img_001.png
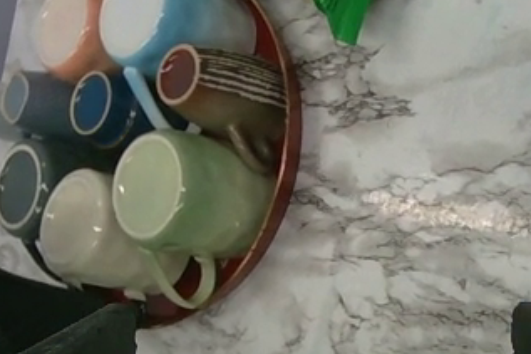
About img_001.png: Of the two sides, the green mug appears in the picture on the left.
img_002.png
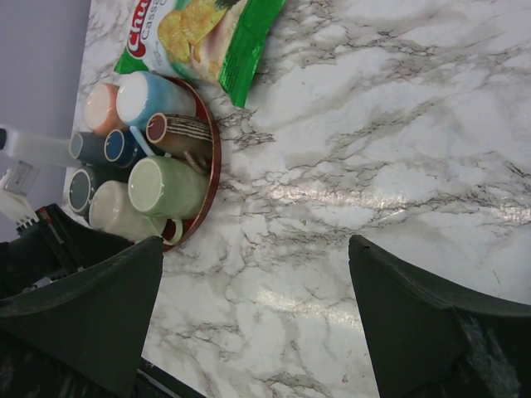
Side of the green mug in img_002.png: left.
